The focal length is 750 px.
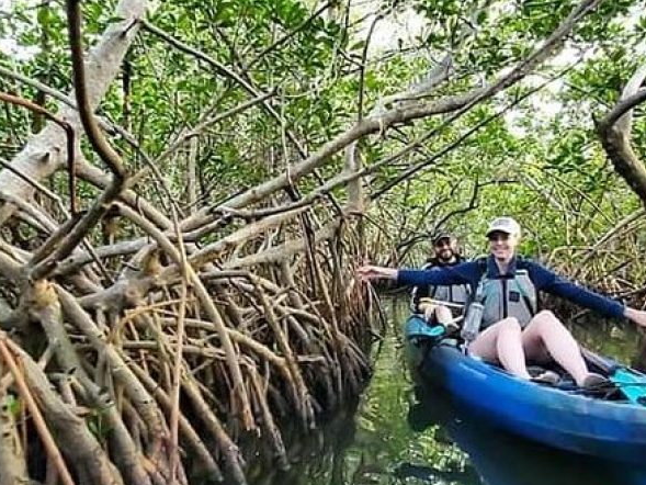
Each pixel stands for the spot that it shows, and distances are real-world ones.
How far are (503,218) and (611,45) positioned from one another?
1231 millimetres

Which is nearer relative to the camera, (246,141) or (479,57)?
(479,57)

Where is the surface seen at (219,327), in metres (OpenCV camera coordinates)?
(-0.44, 0.36, 3.13)

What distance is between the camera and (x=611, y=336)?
9792 millimetres

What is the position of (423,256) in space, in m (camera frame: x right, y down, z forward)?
(3.24, 0.45, 24.32)

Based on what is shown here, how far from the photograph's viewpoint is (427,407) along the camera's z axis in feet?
18.5

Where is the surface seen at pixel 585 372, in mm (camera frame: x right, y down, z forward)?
(1337, 665, 3860)

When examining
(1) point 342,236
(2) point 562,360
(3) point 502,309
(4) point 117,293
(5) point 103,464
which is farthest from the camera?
(1) point 342,236

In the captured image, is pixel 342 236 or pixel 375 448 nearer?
pixel 375 448

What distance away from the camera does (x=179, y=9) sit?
4691 mm

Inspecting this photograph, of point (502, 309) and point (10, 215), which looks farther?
point (502, 309)

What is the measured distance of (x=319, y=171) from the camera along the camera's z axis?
6632mm

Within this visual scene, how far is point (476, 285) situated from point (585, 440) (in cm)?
178

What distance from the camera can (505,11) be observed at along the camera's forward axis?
4.70 metres

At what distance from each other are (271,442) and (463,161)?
6729mm

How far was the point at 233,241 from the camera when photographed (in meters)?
3.35

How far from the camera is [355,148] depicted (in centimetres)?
557

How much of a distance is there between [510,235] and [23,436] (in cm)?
310

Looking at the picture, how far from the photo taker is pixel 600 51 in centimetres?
499

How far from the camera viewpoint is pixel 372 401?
5.87m

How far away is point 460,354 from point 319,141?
2515 millimetres

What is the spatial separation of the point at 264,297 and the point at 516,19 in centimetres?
213

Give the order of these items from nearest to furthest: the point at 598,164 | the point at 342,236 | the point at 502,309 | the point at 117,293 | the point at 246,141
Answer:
the point at 117,293
the point at 502,309
the point at 342,236
the point at 246,141
the point at 598,164
